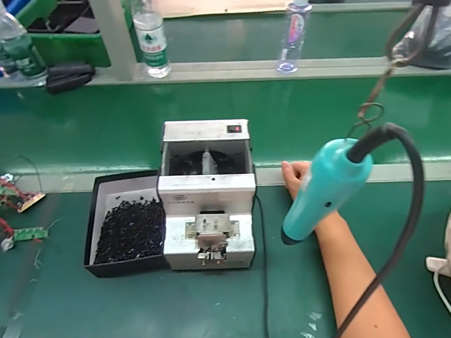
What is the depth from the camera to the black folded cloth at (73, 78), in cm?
68.2
